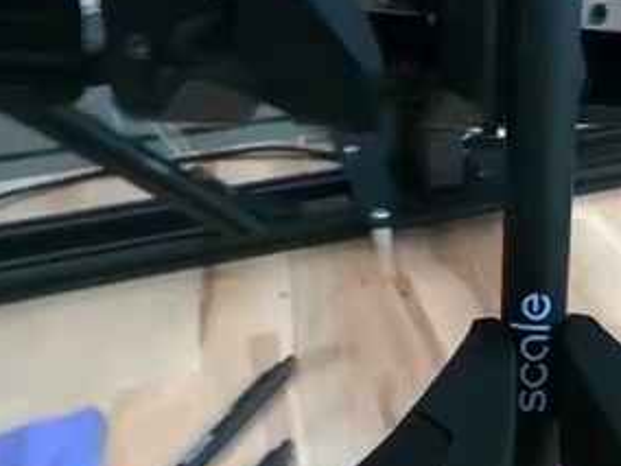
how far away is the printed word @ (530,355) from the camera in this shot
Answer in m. 0.090 meters
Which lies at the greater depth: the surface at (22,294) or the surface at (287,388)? the surface at (22,294)
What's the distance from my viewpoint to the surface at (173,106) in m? 0.160 meters
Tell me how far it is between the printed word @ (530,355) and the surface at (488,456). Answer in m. 0.031 meters
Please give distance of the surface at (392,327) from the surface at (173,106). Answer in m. 0.279 meters
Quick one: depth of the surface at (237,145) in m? 0.647 meters
